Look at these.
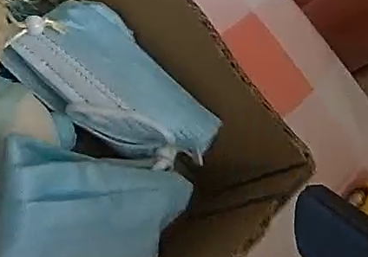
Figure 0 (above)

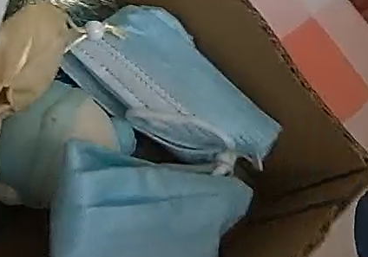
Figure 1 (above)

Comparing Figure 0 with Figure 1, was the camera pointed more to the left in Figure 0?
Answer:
no
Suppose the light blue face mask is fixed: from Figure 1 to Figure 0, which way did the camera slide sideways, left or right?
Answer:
right
